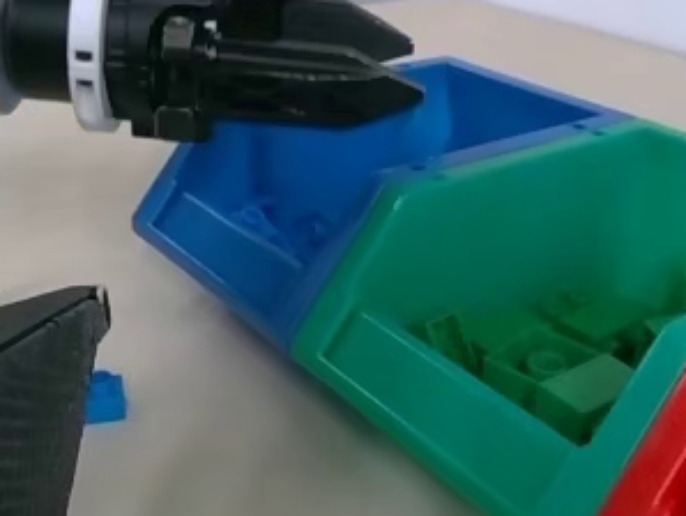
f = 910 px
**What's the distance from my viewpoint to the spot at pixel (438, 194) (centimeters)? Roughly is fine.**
About 31cm.

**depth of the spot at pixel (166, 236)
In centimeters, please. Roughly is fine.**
Somewhere near 37cm.

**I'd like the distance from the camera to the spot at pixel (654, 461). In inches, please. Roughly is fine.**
About 9in.

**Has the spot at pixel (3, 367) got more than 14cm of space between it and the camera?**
No.

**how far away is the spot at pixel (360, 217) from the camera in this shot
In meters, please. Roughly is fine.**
I'd say 0.31m.

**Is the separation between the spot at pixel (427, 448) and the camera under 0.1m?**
No.

